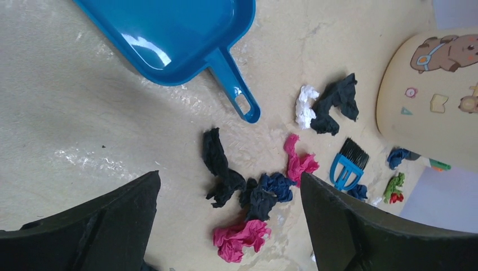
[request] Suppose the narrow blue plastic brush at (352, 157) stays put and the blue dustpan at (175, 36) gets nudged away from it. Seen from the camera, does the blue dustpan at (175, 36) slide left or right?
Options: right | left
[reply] left
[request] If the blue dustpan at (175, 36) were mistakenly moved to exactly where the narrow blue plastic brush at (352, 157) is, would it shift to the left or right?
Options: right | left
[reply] right
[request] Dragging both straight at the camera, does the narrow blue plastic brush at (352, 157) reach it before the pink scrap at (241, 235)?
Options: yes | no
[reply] no
